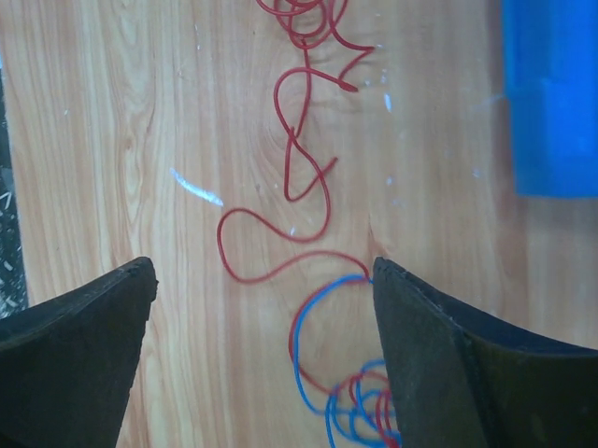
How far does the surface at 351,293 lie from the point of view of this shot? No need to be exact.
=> about 207 millimetres
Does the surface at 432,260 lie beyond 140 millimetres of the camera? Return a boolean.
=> true
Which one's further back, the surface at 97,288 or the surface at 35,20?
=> the surface at 35,20
